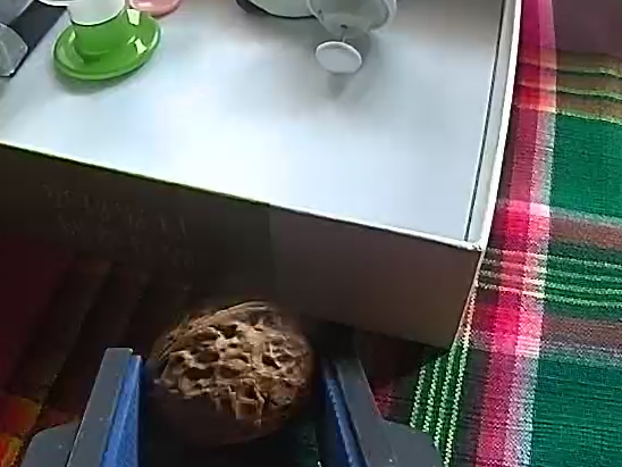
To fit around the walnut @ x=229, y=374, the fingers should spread 2.8 centimetres.
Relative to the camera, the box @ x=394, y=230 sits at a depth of 11.3 centimetres.
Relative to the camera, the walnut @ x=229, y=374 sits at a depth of 10.9 centimetres.
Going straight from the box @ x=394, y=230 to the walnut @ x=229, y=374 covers 3.6 centimetres.
